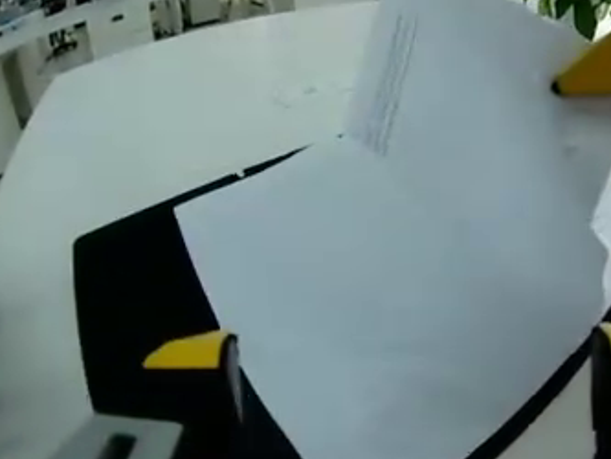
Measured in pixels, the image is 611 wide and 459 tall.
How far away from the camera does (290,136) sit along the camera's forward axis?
1.381 feet

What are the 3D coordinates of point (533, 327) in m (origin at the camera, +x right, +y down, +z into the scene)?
(0.133, 0.066, 0.202)

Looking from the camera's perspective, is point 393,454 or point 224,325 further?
point 224,325

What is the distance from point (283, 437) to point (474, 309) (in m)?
0.139

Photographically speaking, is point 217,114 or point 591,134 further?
point 217,114

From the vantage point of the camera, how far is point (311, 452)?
180 mm

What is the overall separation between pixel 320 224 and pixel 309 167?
0.260 feet

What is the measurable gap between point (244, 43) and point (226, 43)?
0.156 ft

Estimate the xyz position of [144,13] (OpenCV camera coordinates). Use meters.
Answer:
(-1.022, -1.143, 1.853)

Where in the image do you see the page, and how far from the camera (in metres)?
(430, 250), 0.265 metres

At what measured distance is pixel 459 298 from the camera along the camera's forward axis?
23.1 centimetres

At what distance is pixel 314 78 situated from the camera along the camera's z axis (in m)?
0.548

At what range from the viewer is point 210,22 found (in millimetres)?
4375

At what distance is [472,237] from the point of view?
0.869ft

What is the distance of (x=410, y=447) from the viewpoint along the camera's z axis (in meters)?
0.172

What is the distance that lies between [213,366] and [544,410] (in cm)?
17.8

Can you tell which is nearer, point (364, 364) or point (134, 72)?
point (364, 364)

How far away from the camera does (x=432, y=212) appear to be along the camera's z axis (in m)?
0.293
